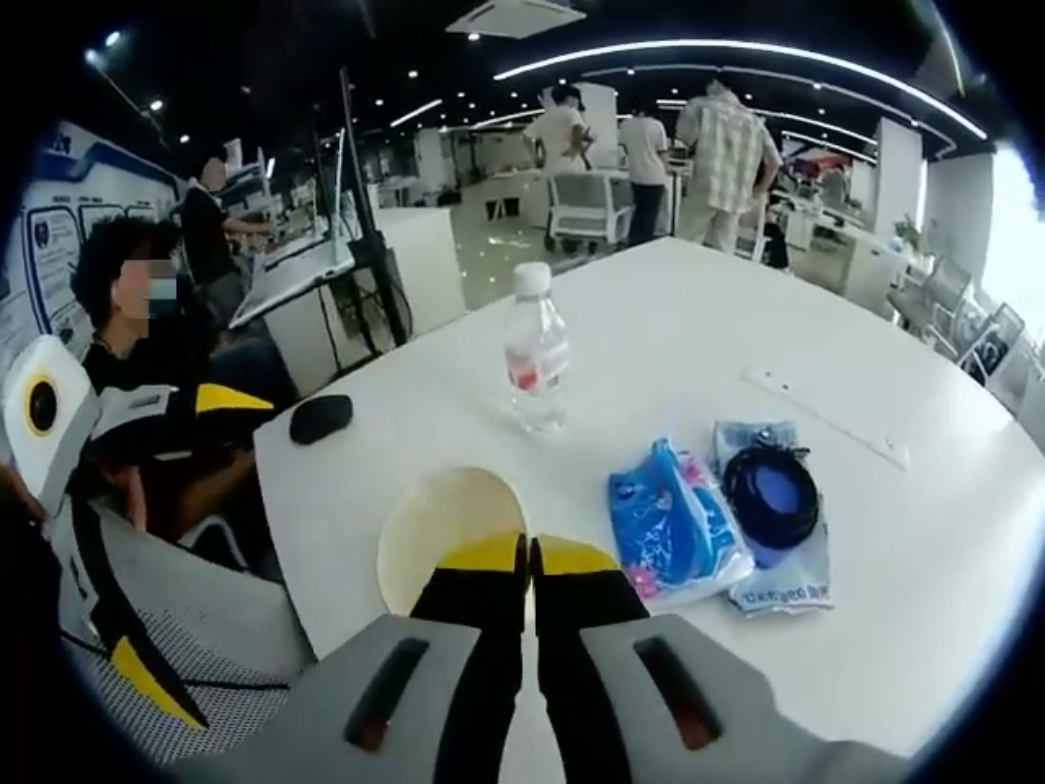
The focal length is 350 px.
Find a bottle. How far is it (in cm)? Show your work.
Position in the image: (534, 347)
Endpoints: (506, 347), (569, 347)
Span in the image = 569 - 506 = 63 px
Real span ≈ 5.5 cm
Depth = focal length * real span / span in the image = 350 * 5.5 / 63 = 30.6 cm
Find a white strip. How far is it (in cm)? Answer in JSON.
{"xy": [436, 102], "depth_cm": 423.1}
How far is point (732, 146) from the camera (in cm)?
127.8
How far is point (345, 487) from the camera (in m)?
0.324
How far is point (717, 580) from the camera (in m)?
0.184
